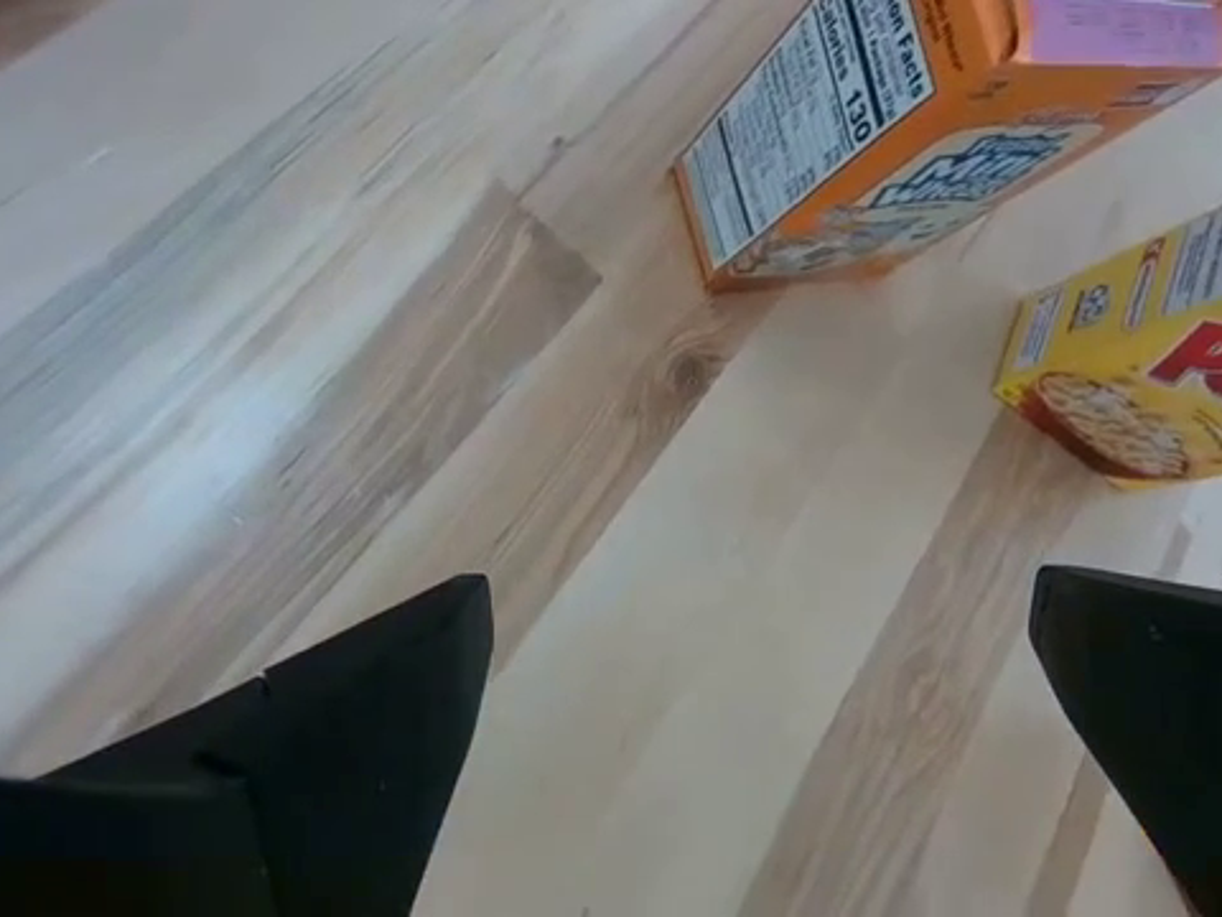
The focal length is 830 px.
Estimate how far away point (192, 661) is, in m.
0.19
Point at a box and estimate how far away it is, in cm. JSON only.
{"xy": [917, 103], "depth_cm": 16.8}
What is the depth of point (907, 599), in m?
0.26
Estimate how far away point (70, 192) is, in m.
0.20
